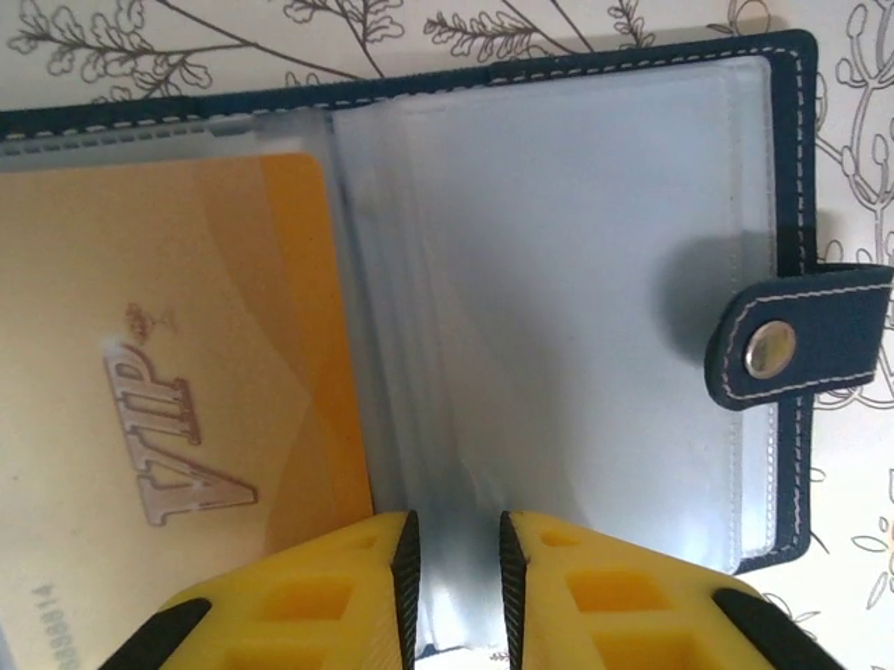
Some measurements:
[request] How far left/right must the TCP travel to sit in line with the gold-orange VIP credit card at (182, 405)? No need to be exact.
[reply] 40 millimetres to the left or so.
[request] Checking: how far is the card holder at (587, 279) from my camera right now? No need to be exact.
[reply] Its depth is about 92 millimetres.
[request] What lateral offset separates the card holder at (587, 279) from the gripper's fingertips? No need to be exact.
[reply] About 21 millimetres to the right.
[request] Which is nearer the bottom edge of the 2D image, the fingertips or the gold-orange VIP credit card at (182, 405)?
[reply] The fingertips are closer to the bottom edge than the gold-orange VIP credit card at (182, 405).
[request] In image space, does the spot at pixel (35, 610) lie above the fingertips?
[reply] No.
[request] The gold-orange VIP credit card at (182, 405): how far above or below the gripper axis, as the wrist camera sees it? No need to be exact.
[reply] Should be 29 millimetres up.
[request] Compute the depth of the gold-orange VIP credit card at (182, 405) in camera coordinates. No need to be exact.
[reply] Around 77 millimetres.
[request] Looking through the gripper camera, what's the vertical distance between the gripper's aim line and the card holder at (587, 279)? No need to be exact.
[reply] I'd say 40 millimetres up.
